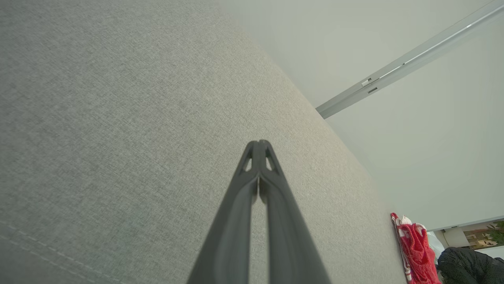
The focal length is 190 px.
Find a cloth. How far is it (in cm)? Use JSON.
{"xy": [420, 271], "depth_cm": 41.0}
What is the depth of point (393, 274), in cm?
38.2
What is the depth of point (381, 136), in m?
0.85
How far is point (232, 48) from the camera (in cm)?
33.3
